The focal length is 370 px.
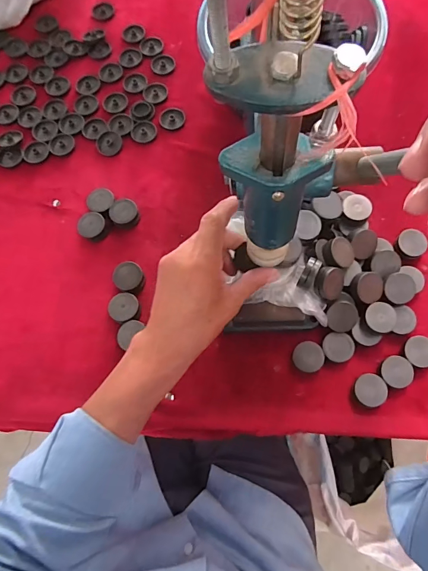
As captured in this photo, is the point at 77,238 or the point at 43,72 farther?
the point at 43,72

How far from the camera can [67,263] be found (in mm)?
459

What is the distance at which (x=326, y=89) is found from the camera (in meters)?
0.174

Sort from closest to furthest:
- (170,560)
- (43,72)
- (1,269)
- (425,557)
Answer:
(425,557) < (170,560) < (1,269) < (43,72)

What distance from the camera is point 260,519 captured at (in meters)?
0.429

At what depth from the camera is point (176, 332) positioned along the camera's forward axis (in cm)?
31.5

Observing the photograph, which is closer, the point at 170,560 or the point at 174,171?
the point at 170,560

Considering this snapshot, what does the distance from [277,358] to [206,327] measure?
0.381 ft

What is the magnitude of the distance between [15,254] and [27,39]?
0.339 m

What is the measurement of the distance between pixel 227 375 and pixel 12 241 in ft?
1.017

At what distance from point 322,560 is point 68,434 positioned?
37.14 inches

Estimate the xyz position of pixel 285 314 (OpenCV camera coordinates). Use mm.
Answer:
(76, 32, 384)

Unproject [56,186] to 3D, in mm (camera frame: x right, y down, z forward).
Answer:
(-199, -125, 498)

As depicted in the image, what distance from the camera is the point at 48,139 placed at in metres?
0.515

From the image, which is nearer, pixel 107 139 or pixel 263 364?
pixel 263 364

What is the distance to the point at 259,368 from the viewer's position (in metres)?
0.394

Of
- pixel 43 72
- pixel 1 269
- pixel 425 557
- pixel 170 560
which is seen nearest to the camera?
pixel 425 557

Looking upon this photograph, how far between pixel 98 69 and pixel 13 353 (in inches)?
15.73

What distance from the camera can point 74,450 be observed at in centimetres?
31.2

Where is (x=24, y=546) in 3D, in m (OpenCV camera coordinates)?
(-0.140, 0.197, 0.281)

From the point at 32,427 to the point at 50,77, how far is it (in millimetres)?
470

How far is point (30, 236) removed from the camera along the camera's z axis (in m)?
0.476

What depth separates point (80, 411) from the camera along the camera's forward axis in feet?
1.085
